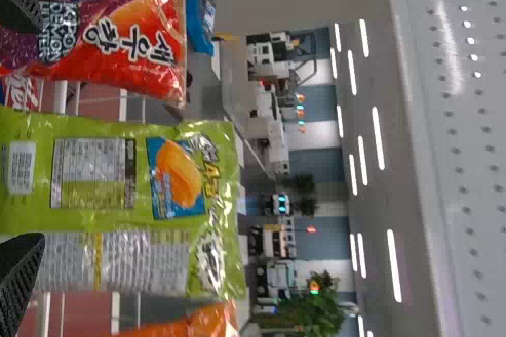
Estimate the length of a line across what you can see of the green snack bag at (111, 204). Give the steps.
Actual size ≈ 13.1 cm
Opposite edges: (104, 289), (118, 123)
Size in the image = √((118 - 104)² + (289 - 123)²) = 167 px
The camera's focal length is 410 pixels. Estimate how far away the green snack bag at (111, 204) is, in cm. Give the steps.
Distance = focal length · actual size / size in the image = 410 · 13.1 / 167 = 32.2 cm
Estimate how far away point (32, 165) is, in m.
0.308
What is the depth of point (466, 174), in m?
0.321
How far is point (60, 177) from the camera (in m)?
0.311
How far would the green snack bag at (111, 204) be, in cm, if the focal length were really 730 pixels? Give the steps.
Distance = focal length · actual size / size in the image = 730 · 13.1 / 167 = 57.3 cm
